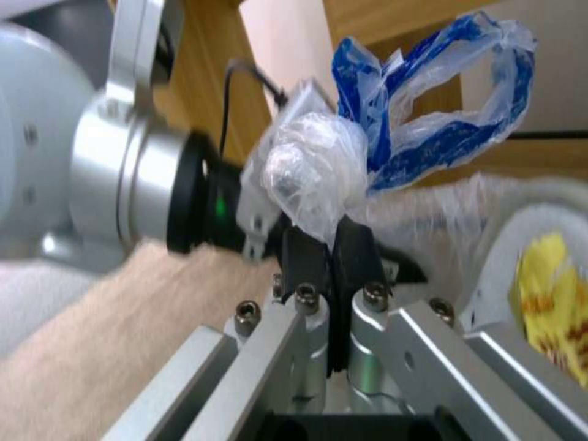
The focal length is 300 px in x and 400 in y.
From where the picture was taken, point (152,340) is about 33.5in away.
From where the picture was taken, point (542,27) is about 25.6in away.
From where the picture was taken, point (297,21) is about 44.4in away.
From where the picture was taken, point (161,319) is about 35.6in away.
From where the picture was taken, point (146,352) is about 32.5in away.
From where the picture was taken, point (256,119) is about 43.4in away.
